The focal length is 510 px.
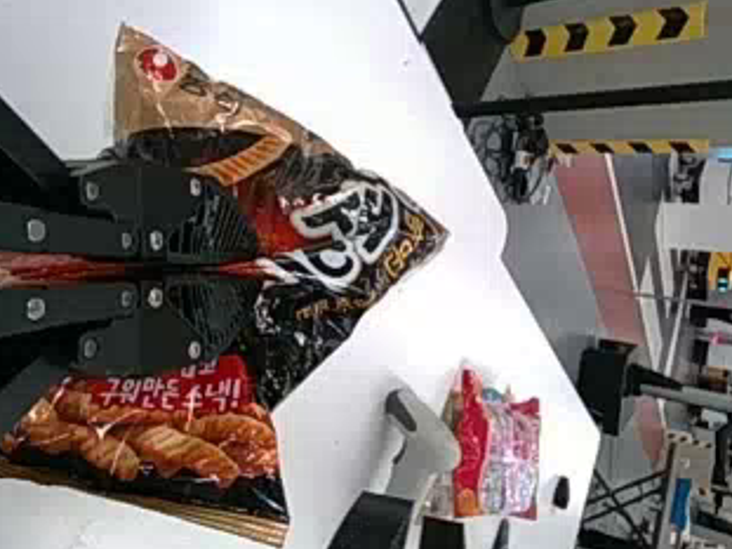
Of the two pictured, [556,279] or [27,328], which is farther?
[556,279]

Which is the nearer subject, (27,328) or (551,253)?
(27,328)

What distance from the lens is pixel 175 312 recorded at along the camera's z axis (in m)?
0.19

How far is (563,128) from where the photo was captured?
2.54m

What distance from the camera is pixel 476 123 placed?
87.37 inches

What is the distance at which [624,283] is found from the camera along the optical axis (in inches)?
184.58

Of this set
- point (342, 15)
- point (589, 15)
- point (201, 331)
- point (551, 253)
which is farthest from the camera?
point (551, 253)

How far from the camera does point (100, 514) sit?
1.123ft

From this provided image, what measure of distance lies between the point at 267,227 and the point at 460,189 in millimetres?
427

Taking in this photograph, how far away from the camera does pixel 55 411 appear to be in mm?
231

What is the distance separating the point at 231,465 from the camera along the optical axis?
0.23 m

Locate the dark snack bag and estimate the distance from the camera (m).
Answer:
[354, 241], 0.268 m

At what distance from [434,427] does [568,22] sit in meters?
2.27

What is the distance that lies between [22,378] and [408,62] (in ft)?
1.54

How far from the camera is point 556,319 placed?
10.871 feet

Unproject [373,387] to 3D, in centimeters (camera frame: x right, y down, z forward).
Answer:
(0.9, 11.7, 53.4)

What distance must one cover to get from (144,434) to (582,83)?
8.231ft

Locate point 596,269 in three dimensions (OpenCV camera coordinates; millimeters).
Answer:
(1862, -38, 3948)
